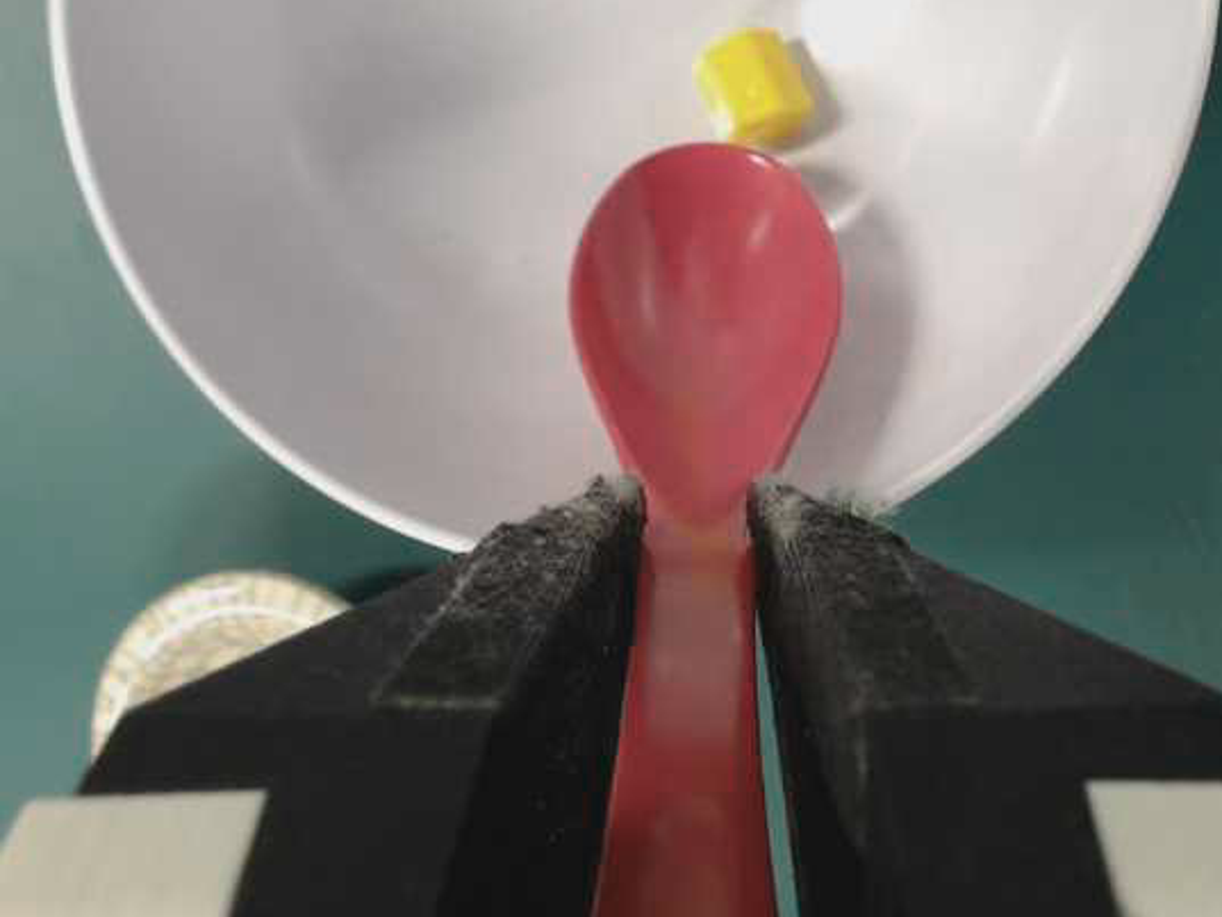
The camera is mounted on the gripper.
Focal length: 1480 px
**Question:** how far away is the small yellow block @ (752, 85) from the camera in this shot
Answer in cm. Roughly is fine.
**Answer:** 23 centimeters

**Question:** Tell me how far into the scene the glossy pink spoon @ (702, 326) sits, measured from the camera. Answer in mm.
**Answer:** 194 millimeters

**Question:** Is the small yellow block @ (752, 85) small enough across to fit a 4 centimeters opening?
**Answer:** yep

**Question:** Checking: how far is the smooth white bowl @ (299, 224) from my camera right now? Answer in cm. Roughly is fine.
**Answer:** 22 centimeters

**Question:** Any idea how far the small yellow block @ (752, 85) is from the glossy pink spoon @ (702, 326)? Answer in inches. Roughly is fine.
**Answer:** 2 inches

